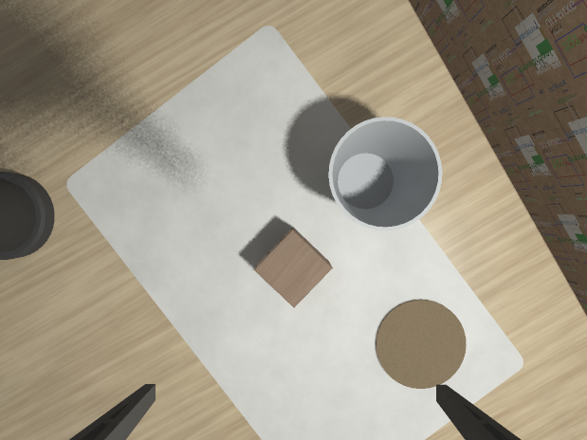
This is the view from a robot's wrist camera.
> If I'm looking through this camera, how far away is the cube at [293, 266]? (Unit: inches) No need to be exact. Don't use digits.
Sixteen inches.
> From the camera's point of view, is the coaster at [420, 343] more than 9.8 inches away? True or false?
True.
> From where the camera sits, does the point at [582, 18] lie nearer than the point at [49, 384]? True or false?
False.
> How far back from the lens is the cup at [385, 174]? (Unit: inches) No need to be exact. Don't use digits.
Eighteen inches.
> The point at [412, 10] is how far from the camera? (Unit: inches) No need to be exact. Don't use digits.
Eighteen inches.
